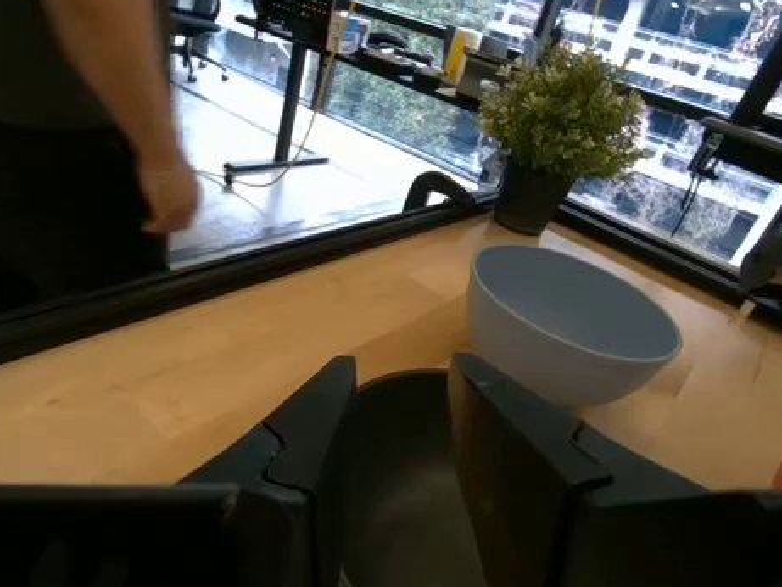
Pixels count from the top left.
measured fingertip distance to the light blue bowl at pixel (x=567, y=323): 0.392 metres.
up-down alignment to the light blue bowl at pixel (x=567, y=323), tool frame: 0.131 metres down.
